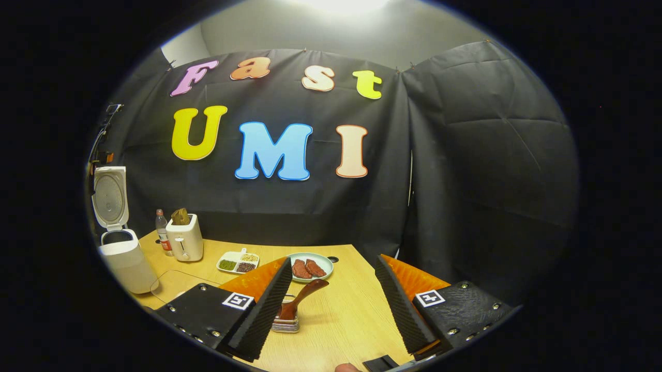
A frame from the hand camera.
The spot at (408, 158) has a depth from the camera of 865 millimetres.
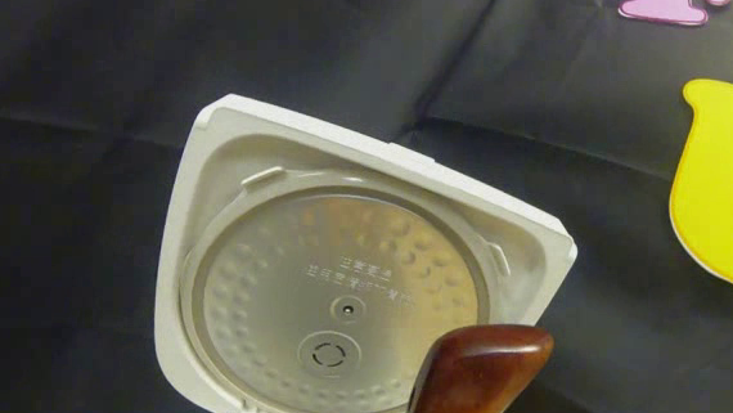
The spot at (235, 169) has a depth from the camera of 213 millimetres.
